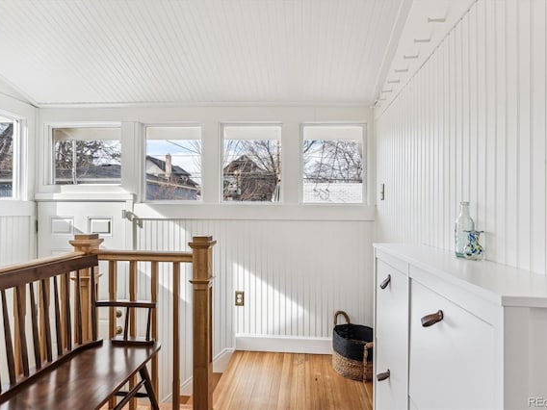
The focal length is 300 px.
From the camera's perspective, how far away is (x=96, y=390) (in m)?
1.14

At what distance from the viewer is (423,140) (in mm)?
1601

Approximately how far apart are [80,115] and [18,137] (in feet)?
1.87

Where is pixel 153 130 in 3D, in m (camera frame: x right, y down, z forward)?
(-1.15, -0.72, 2.91)

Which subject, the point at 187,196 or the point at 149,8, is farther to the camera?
the point at 187,196

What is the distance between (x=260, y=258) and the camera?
8.83 feet

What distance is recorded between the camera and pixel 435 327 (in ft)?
2.89

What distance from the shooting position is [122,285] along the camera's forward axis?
9.16 ft

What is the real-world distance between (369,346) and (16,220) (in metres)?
3.17

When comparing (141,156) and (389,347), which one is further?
(141,156)

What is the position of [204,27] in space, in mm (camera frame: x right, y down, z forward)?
(-450, -1166, 1972)

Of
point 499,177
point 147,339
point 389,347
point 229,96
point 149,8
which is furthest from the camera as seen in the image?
point 229,96

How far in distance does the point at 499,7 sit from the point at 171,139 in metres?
2.58

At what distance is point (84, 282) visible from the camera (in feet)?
5.59

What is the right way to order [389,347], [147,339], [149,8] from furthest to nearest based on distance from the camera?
[149,8] > [147,339] > [389,347]

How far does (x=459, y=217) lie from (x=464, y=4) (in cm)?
88

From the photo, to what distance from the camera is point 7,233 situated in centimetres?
265

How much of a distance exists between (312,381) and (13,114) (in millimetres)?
3379

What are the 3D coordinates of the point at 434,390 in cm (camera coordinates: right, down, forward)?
(48, 56, 88)

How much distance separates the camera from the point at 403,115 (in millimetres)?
1909

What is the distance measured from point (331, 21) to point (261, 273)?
6.58ft

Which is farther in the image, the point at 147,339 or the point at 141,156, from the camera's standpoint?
the point at 141,156

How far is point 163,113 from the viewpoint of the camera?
2.82 m
